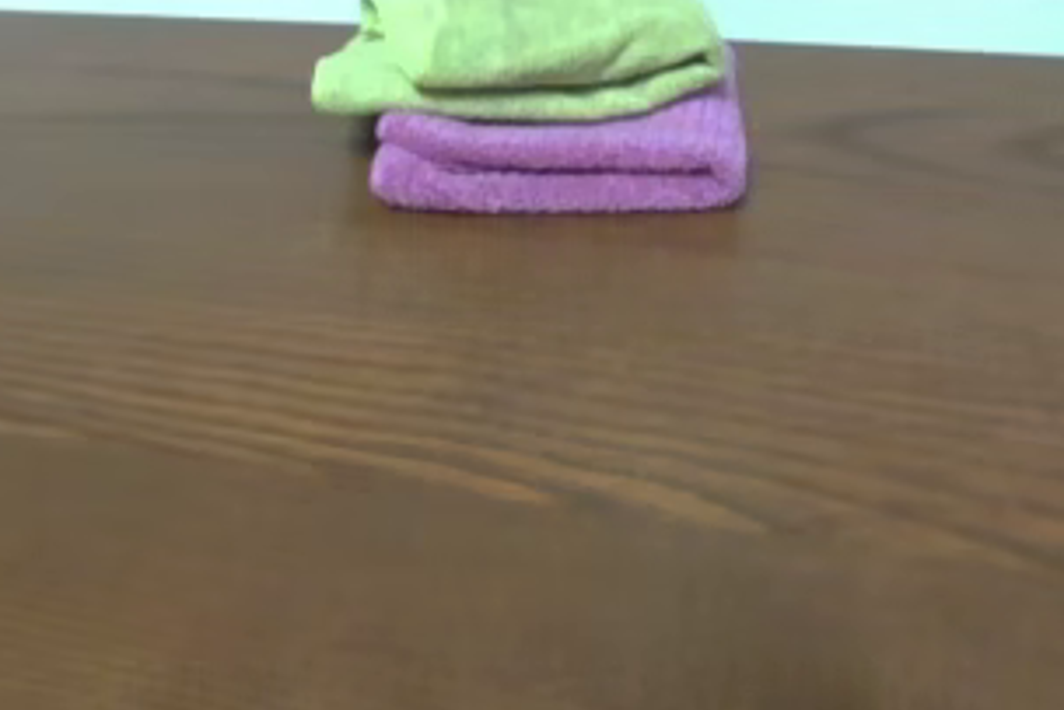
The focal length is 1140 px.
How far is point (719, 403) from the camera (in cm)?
36.4
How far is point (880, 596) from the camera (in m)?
0.30
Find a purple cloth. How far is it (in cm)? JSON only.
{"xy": [656, 162], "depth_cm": 44.1}
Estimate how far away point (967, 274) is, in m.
0.41
